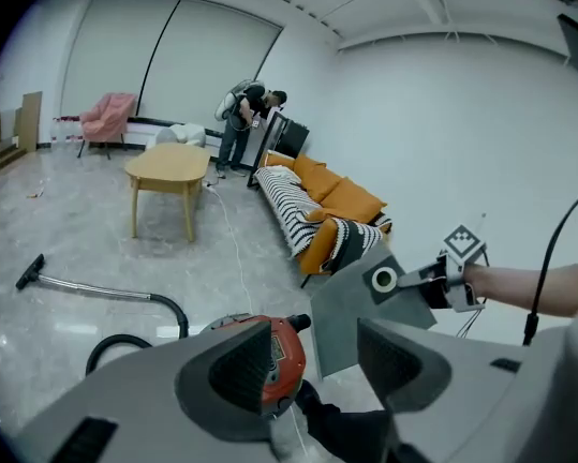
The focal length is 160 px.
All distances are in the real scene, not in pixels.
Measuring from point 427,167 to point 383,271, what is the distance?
1.214 meters

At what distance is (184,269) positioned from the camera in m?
0.910

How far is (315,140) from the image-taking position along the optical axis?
2.324m

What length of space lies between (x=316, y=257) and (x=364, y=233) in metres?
0.337

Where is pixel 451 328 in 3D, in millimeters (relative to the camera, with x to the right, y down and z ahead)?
(1102, 664, 666)

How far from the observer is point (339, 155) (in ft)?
6.054

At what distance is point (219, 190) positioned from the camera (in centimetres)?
191.1

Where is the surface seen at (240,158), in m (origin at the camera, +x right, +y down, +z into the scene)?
(-0.783, -1.168, 2.495)

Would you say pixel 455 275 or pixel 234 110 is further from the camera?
pixel 234 110

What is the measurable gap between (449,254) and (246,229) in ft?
4.690

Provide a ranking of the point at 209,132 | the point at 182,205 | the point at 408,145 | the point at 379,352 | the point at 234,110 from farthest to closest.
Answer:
1. the point at 209,132
2. the point at 234,110
3. the point at 182,205
4. the point at 408,145
5. the point at 379,352

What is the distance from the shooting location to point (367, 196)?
1.209 m

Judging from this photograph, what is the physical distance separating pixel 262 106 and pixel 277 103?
0.232m

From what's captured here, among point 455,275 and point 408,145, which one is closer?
point 455,275

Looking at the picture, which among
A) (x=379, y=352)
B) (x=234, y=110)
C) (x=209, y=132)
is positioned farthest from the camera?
(x=209, y=132)

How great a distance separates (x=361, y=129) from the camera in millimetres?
1564

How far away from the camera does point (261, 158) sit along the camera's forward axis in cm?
206.6

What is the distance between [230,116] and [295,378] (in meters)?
2.732

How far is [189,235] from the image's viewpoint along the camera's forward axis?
107.9cm

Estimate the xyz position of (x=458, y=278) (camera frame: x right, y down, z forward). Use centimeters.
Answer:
(28.4, 7.6, 18.0)

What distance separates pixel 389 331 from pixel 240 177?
2.733 m

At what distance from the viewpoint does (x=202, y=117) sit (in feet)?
7.761

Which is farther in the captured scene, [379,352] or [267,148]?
[267,148]
